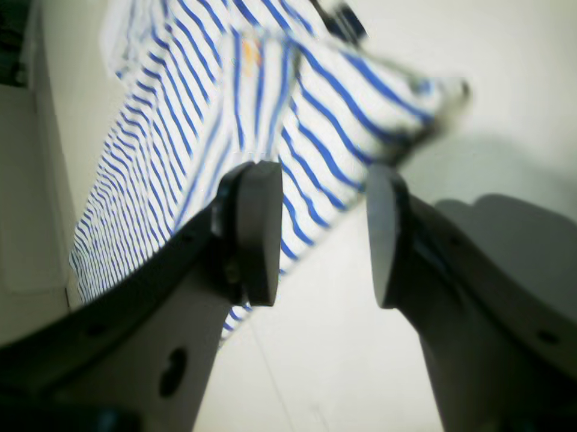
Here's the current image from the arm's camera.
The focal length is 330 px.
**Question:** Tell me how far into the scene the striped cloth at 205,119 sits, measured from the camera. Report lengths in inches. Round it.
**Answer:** ~13 inches

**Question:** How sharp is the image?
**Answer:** Somewhat soft and blurry.

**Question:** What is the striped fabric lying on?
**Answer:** The striped fabric is lying on a pale, plain surface.

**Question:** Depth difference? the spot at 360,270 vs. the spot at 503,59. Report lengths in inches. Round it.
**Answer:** ~2 inches

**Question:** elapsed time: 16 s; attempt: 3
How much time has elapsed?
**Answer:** 16 seconds

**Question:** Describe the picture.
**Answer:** Two dark gripper fingers reach toward a white and blue striped garment spread on a pale surface.

